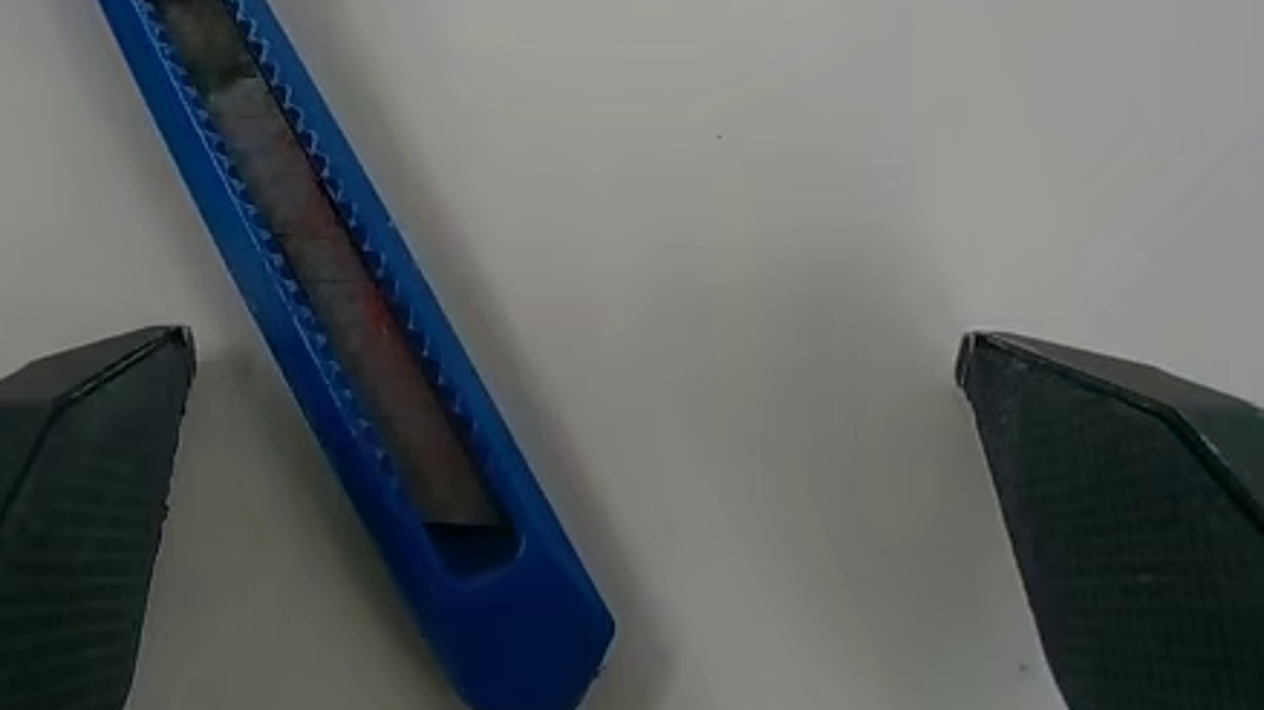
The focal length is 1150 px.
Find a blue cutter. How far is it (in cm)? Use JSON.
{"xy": [509, 613], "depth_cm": 9.2}
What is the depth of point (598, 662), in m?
0.093
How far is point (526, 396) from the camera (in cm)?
10.3
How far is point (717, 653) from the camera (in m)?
0.094
